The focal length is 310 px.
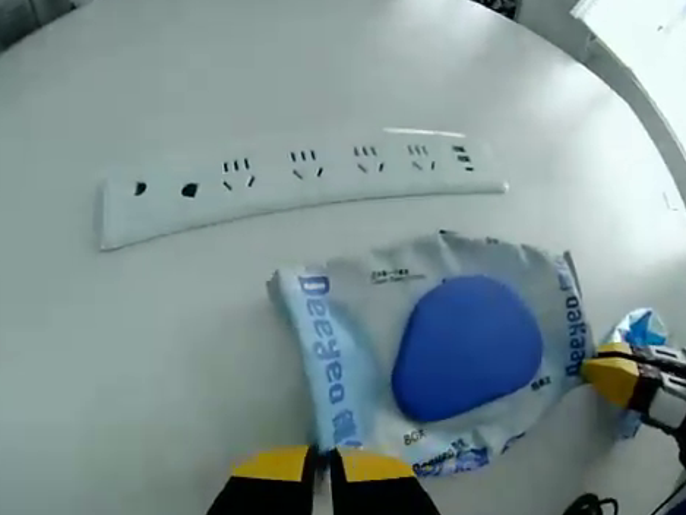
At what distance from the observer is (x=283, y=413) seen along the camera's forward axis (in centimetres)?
13.6

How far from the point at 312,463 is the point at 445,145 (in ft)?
0.722

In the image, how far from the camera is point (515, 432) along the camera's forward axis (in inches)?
5.39

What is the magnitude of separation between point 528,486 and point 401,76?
0.336 m

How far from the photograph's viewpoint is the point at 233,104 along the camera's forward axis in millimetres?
200

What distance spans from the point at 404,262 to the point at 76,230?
0.676 feet

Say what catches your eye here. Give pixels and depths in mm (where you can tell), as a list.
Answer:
- blue oval lid [448, 354]: 138 mm
- long white power strip [294, 182]: 182 mm
- round white bench [60, 369]

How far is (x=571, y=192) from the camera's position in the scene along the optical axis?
23.9 centimetres

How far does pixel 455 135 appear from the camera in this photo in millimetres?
225

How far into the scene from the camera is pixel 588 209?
0.782 feet

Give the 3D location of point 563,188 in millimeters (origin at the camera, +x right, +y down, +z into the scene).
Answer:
(209, -74, 238)

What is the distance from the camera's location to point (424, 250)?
155 mm

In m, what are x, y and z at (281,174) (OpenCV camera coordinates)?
(-0.037, -0.051, 0.183)

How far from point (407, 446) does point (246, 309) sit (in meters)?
0.105

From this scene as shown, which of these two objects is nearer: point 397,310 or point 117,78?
point 397,310

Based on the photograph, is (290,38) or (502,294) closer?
(502,294)

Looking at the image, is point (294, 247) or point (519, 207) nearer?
point (294, 247)

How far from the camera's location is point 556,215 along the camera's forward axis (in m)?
0.221
